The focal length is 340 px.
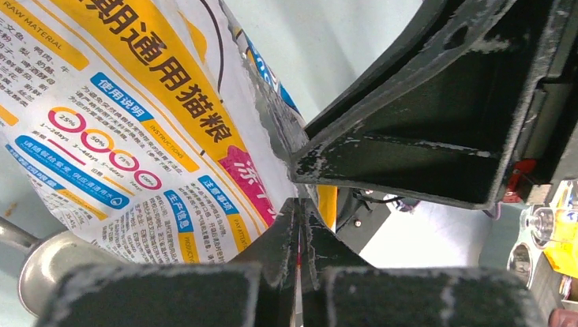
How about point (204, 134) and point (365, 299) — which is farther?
point (204, 134)

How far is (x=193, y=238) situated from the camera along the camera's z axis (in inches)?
8.66

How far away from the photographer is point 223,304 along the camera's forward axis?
0.104 ft

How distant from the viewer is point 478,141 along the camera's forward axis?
12.8 centimetres

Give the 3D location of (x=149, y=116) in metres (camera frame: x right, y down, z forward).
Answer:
(-0.074, -0.025, 0.184)

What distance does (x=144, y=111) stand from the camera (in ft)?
0.601

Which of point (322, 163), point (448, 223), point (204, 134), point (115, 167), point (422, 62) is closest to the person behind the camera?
point (422, 62)

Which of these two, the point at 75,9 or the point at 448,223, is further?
the point at 448,223

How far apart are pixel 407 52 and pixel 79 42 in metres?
0.146

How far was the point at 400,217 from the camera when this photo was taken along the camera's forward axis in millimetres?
578

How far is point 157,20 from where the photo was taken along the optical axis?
0.153 metres

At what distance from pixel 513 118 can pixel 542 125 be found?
13 mm

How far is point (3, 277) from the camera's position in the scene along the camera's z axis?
29.7 cm

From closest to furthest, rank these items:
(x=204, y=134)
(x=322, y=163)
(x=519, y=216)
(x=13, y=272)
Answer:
(x=322, y=163)
(x=204, y=134)
(x=13, y=272)
(x=519, y=216)

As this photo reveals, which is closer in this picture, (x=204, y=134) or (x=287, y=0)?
(x=204, y=134)

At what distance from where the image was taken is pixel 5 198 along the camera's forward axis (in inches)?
11.76

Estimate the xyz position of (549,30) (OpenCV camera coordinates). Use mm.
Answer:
(78, -40, 97)

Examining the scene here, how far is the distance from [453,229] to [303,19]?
19.55 inches

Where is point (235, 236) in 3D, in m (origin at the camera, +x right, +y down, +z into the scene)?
(-0.034, 0.047, 0.223)

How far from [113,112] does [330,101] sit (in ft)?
1.163

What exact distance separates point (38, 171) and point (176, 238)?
0.311ft

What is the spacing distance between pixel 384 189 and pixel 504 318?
0.113m

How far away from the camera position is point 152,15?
152 millimetres
